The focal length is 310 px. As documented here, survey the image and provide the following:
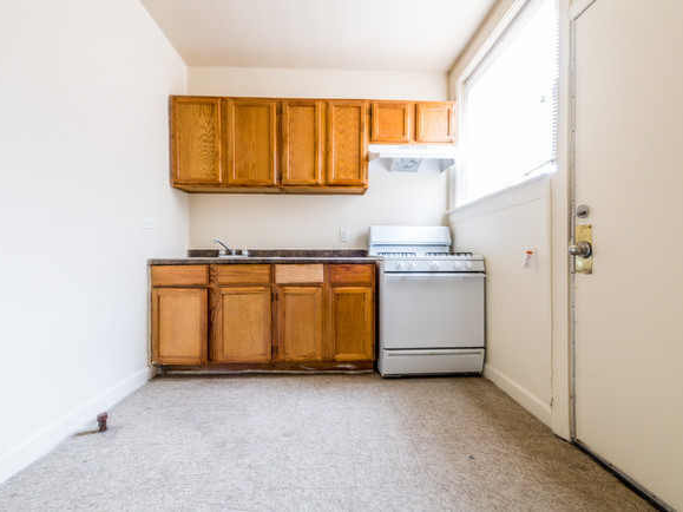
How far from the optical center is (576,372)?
1.44 m

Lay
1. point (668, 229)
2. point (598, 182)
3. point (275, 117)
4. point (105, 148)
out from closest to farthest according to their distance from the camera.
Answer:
point (668, 229) < point (598, 182) < point (105, 148) < point (275, 117)

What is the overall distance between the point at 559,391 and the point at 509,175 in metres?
1.40

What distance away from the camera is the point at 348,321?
93.8 inches

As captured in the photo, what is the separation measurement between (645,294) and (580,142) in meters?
0.72

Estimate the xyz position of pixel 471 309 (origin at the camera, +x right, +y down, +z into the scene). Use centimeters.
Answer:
(96, 40, 229)

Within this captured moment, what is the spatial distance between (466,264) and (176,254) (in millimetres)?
2423

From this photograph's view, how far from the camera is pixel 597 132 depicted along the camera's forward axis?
1334 mm

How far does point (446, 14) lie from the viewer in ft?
7.44

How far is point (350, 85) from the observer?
2999mm

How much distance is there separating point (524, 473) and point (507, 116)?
2146 millimetres

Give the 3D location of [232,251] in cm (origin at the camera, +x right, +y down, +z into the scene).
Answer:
(-104, -4, 293)

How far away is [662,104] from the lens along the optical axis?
1081 millimetres

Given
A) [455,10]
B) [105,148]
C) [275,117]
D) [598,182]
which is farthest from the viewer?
[275,117]

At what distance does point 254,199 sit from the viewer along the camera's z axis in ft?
9.84

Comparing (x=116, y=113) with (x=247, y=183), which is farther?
(x=247, y=183)

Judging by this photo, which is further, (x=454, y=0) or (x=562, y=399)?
(x=454, y=0)

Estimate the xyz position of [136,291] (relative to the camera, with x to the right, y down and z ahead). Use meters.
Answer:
(-1.43, 0.25, 2.13)

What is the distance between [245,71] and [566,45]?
2.61 metres

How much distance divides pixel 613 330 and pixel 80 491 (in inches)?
85.5

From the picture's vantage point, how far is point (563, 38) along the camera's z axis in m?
1.52

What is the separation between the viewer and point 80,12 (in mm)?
1646
